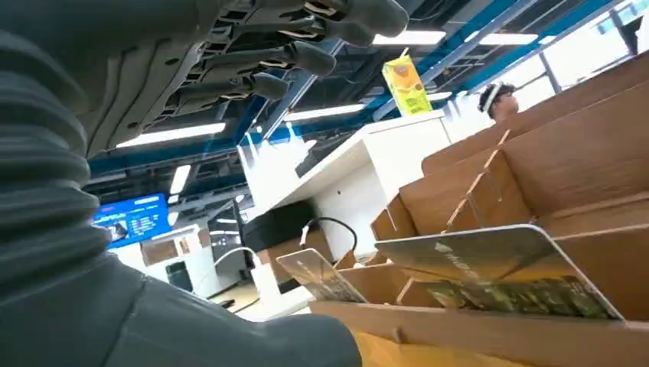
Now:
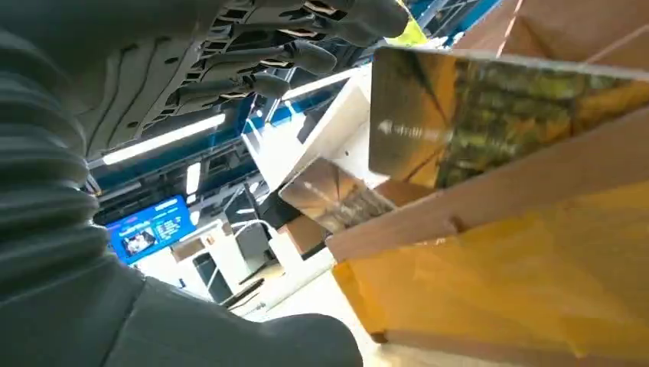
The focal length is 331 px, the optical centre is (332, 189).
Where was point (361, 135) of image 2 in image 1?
[357, 179]
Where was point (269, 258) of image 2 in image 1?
[242, 277]
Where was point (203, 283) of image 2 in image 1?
hidden
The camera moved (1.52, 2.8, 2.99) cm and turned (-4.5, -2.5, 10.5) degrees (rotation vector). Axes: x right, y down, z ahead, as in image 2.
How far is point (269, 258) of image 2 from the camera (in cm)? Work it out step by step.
Match in image 1: (242, 277)
Lens distortion: small
Corrected for the turn = (242, 277) rotated by (4.5, 2.5, -10.5) degrees = (273, 262)
Disparity in x = 273 − 269 = 4 px, too small to triangulate
Estimated depth ≈ 143.9 cm
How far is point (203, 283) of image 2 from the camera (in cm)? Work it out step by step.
Match in image 1: hidden, so can't triangulate
Estimated depth ≈ 117.0 cm
